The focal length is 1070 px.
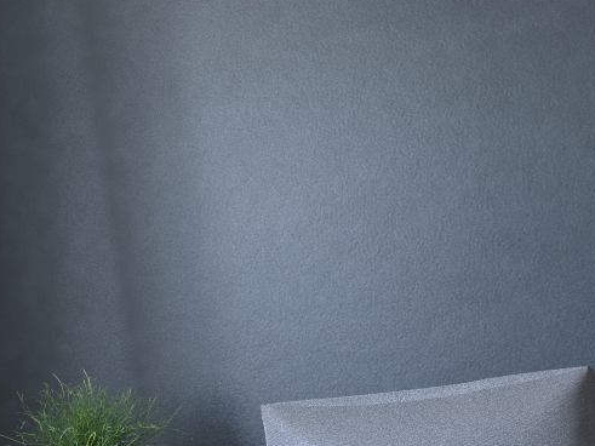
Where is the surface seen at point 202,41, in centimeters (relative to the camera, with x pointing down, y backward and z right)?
(-55, -328, -29)

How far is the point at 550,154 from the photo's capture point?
9.44 ft

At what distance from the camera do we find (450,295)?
295 cm

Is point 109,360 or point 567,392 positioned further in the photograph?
point 109,360

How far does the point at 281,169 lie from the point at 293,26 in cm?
42

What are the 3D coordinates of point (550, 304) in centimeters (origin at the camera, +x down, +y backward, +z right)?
(22, -285, 67)

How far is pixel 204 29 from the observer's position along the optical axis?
328 cm

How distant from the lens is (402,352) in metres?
2.99

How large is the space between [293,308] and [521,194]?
723 mm

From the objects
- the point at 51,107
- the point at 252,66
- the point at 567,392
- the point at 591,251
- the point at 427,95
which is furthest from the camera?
the point at 51,107

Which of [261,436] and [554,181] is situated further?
[261,436]

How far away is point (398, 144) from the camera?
3.03 m

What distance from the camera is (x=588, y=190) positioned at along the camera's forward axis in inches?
112

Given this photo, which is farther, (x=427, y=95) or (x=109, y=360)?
(x=109, y=360)

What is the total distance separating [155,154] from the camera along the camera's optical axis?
3.31 metres

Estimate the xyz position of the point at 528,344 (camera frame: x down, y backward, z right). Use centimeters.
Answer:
(32, -287, 61)

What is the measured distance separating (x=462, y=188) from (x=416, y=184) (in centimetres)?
13

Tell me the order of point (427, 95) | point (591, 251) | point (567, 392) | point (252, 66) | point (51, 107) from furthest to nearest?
point (51, 107)
point (252, 66)
point (427, 95)
point (591, 251)
point (567, 392)

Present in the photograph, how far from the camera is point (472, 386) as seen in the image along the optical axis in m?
2.65

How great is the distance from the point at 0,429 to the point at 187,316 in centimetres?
78

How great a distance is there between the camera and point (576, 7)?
2.88 meters

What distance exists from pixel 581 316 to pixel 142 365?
132 cm

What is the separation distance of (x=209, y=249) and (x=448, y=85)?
85 cm
